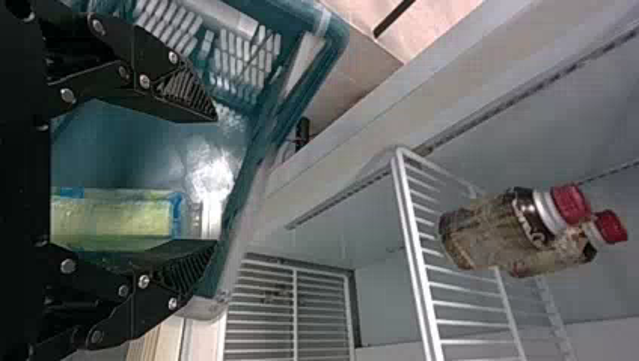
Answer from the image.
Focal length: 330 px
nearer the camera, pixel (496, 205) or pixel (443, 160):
Pixel (496, 205)
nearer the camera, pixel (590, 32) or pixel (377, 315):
Pixel (590, 32)
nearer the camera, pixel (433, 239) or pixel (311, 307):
Pixel (433, 239)
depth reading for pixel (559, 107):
347 mm
